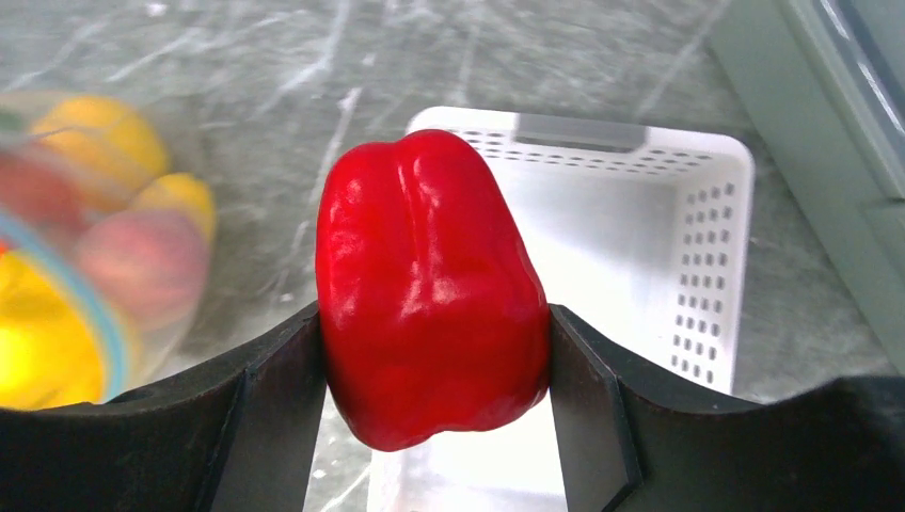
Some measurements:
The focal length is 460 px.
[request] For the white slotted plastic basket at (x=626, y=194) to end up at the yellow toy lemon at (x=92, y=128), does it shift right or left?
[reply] left
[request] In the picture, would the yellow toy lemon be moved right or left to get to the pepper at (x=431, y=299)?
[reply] right
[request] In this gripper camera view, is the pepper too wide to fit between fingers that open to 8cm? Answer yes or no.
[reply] No.
